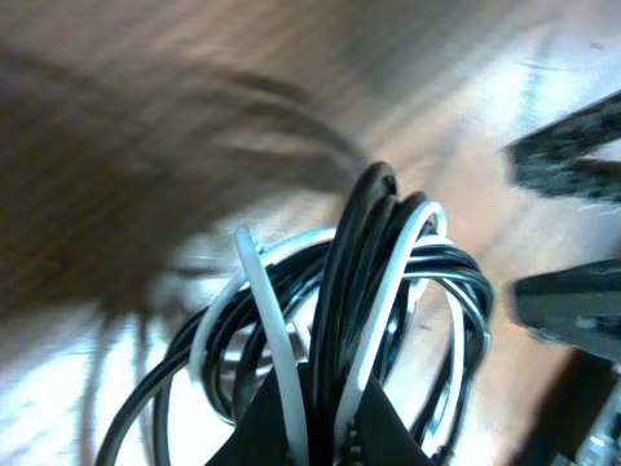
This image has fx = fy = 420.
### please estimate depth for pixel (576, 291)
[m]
The depth is 0.080 m.

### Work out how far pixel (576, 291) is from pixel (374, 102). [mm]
I'd say 95 mm.

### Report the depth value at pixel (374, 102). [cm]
That's 15.0 cm.

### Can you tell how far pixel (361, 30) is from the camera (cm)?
14.1 cm.

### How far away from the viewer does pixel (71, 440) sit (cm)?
The depth is 11.4 cm.

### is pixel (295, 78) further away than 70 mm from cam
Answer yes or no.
yes

